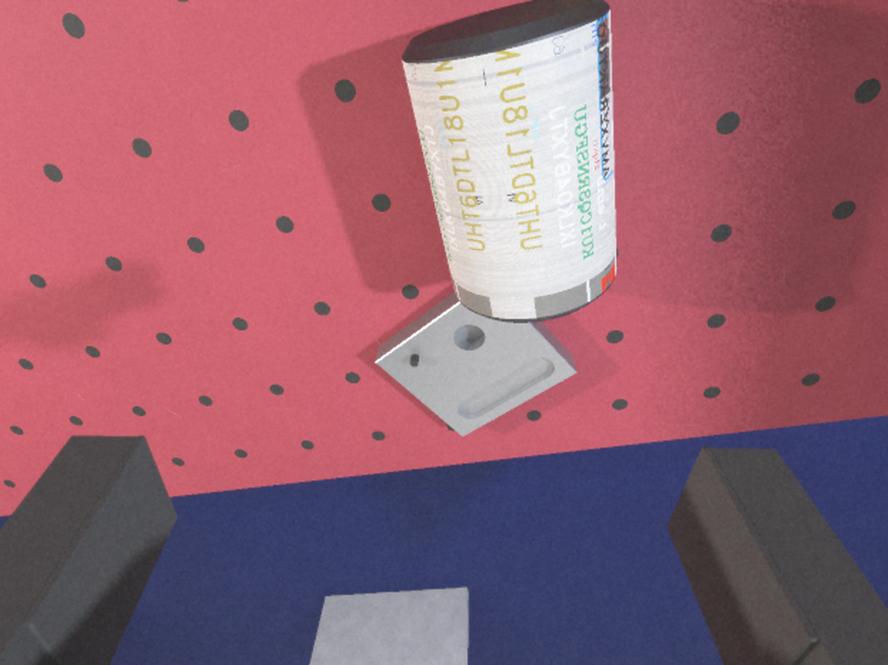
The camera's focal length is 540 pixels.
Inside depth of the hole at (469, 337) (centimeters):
1.1
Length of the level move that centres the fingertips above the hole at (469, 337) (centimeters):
10.8
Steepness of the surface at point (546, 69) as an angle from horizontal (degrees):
19
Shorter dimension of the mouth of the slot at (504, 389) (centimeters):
1.7
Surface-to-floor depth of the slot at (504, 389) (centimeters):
0.4
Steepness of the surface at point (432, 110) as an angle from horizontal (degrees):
48
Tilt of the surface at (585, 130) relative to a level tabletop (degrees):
40
